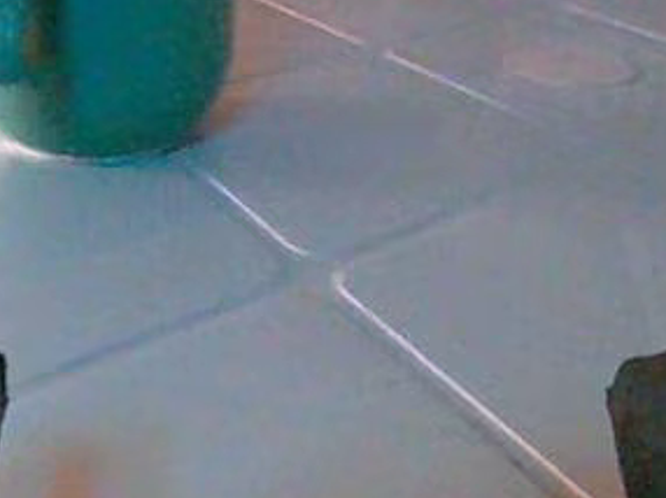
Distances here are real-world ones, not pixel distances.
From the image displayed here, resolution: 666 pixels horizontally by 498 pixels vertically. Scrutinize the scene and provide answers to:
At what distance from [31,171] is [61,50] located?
0.038m

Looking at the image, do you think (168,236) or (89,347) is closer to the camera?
(89,347)

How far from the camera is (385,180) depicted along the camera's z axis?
9.77 inches

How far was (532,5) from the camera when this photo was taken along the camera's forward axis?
414 millimetres

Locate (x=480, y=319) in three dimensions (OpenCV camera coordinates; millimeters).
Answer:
(29, 14, 192)

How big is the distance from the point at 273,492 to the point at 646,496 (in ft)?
0.198

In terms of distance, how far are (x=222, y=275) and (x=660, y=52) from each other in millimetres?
229

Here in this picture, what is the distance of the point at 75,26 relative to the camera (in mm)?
216

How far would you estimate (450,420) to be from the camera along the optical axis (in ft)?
0.531

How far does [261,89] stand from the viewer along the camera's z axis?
305 millimetres

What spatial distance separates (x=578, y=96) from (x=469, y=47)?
5.5cm

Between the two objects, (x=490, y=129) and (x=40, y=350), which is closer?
(x=40, y=350)

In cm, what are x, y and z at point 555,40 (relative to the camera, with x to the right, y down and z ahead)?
(8.1, -7.7, 37.0)

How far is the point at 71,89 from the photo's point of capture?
225 millimetres

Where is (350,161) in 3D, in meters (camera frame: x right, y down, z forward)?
(0.004, -0.023, 0.258)

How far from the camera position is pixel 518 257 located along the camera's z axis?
0.708ft

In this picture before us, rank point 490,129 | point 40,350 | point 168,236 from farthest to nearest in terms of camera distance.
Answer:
1. point 490,129
2. point 168,236
3. point 40,350

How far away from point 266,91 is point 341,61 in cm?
4.3

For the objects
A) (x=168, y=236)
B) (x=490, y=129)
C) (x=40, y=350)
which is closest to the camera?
(x=40, y=350)

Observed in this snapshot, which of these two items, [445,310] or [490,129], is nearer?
[445,310]

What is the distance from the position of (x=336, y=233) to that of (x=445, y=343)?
0.156ft

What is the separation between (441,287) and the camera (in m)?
0.202

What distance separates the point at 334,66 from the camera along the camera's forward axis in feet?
1.082
